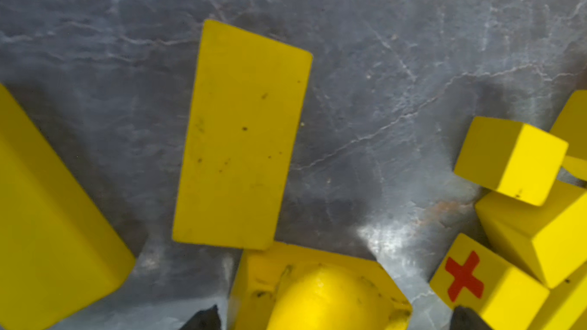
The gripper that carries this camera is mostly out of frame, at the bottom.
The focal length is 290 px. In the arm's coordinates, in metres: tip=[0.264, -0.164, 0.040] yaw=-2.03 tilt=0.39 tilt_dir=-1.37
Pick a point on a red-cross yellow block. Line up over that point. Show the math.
Red-cross yellow block: at (475, 280)
Going straight down, the gripper lands at: (314, 292)
Gap right in the image: about 0.065 m
Gap up in the image: about 0.000 m
Image right, in the arm's axes = (cos(yaw), sin(yaw)) = (cos(-2.03), sin(-2.03)) = (-0.443, -0.896)
Image up, in the arm's axes = (-sin(yaw), cos(yaw)) = (0.896, -0.443)
Move = gap right * image right + gap up * image up = 0.065 * (-0.443, -0.896) + 0.000 * (0.896, -0.443) = (-0.029, -0.058) m
Goal = tip + move = (0.264, -0.164) + (-0.029, -0.058) = (0.235, -0.222) m
Distance to move = sqrt((-0.029)^2 + (-0.058)^2) = 0.065 m
Lined up before moving (within 0.02 m)? 0.065 >= 0.02, so no
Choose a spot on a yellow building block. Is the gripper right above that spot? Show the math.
Yellow building block: at (10, 226)
Going straight down, the gripper lands at: (314, 292)
Gap right in the image: about -0.081 m
Gap up in the image: about 0.039 m
Image right, in the arm's axes = (cos(yaw), sin(yaw)) = (cos(-2.03), sin(-2.03)) = (-0.443, -0.896)
Image up, in the arm's axes = (-sin(yaw), cos(yaw)) = (0.896, -0.443)
Move = gap right * image right + gap up * image up = -0.081 * (-0.443, -0.896) + 0.039 * (0.896, -0.443) = (0.071, 0.055) m
Goal = tip + move = (0.264, -0.164) + (0.071, 0.055) = (0.335, -0.109) m
Distance to move = sqrt(0.071^2 + 0.055^2) = 0.090 m
Lined up (within 0.02 m)? 0.090 >= 0.02, so no
